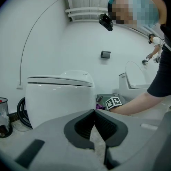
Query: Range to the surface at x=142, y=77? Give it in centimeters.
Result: 49.6 centimeters
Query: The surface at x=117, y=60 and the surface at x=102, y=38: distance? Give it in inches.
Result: 26.0 inches
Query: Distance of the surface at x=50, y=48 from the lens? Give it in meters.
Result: 0.866 meters
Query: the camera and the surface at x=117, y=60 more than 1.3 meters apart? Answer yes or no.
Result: No
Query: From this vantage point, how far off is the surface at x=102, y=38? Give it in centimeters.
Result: 95.7 centimeters
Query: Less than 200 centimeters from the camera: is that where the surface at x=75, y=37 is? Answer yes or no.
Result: Yes
